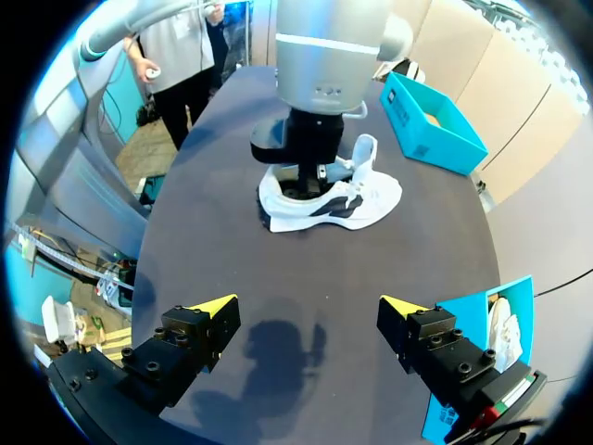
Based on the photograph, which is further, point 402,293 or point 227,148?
point 227,148

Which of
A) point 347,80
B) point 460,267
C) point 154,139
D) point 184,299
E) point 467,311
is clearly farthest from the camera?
point 154,139

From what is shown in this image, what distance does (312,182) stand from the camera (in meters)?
0.251

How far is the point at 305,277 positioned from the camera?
0.334 meters

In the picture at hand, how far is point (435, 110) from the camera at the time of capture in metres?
0.627

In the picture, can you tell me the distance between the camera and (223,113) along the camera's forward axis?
0.497m

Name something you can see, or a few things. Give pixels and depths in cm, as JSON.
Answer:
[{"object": "white sneaker", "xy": [361, 207], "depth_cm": 34.8}]

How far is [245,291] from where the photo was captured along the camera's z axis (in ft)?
1.022

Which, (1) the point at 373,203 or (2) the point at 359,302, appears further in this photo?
(1) the point at 373,203

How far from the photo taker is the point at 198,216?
355 mm

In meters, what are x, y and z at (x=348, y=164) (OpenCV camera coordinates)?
(0.069, -0.111, 0.325)

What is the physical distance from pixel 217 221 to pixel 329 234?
0.223 meters

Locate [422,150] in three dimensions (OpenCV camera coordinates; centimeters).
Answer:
(32.5, -22.3, 46.4)

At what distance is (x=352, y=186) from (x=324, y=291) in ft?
0.605

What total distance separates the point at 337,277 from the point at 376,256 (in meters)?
0.091

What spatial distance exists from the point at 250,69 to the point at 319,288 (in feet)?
3.145

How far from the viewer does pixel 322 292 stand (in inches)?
12.88

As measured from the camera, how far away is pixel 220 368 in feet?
0.811
